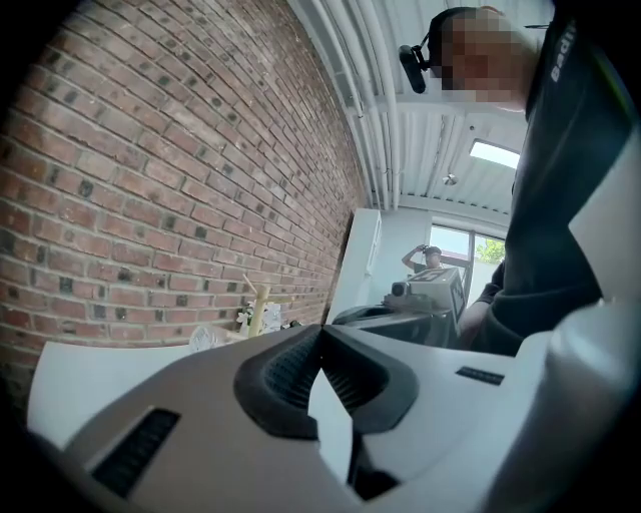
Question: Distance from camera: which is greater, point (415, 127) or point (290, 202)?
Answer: point (415, 127)

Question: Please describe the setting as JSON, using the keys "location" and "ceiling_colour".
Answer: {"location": "indoors", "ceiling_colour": "white"}

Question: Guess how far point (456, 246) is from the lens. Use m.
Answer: 2.40 m

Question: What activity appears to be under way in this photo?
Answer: Apparently operating or demonstrating a gripper device

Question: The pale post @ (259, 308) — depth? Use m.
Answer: 0.28 m

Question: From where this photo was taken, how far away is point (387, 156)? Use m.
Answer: 1.55 m

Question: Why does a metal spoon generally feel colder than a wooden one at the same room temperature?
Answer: Metal conducts heat away from the hand more quickly than wood does.

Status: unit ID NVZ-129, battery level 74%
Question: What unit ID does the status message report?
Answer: NVZ-129

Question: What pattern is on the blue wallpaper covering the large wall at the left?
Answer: None; the wall is bare reddish brick.

